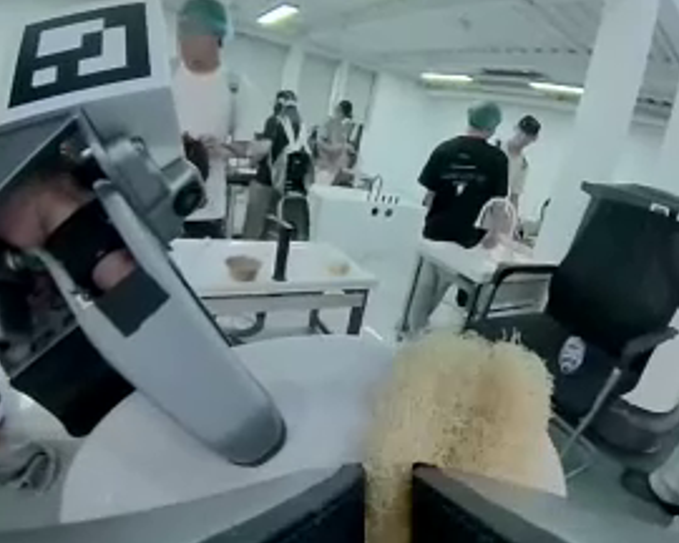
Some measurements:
Operator: I'm checking: the point at (494, 290) further than 200 cm from the camera? Yes or no?
Robot: no
Operator: Which is nearer to us in this shot, the point at (114, 310) or the point at (599, 373)?
Robot: the point at (114, 310)
Operator: is the point at (348, 230) closer than 200 cm to the camera
Yes or no?
Robot: no
Operator: Tell me the distance from the viewpoint to the point at (544, 54).
Robot: approximately 384 cm
Operator: How far from the point at (599, 373) is the point at (114, 310)?
Robot: approximately 130 cm
